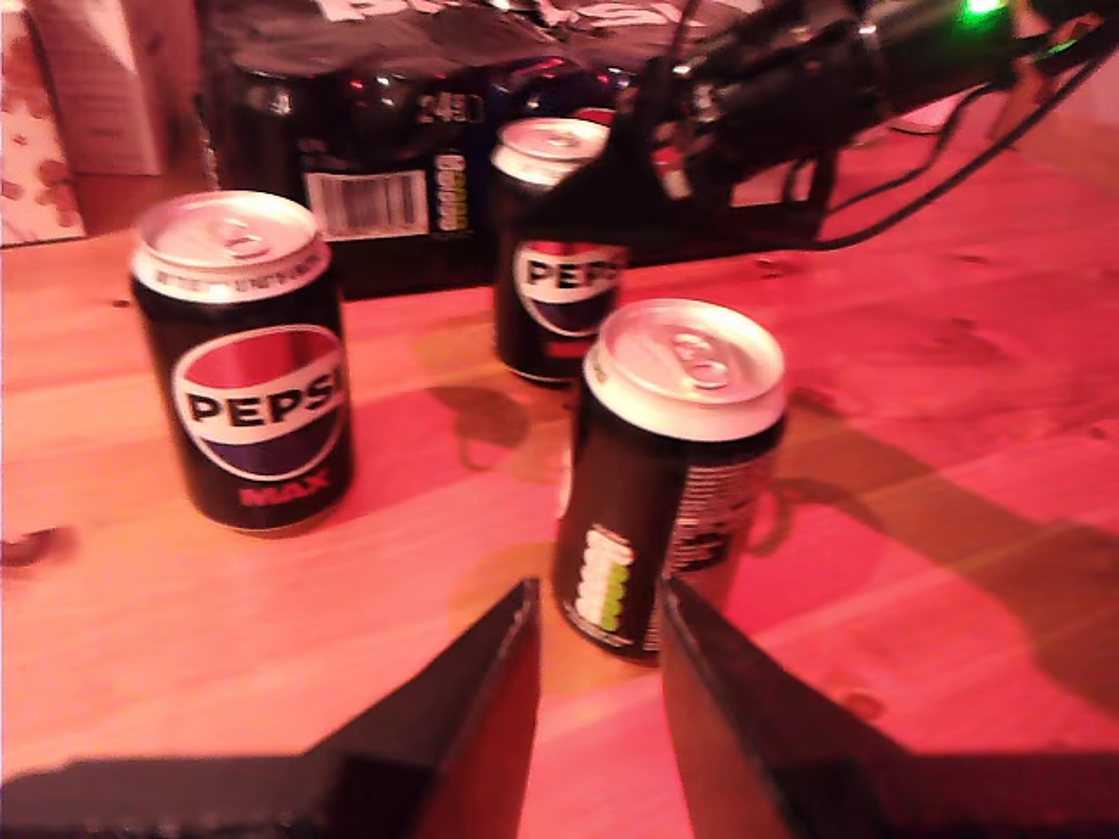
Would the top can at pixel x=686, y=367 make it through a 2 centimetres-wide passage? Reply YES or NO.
NO.
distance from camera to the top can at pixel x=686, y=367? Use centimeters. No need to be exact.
Roughly 22 centimetres.
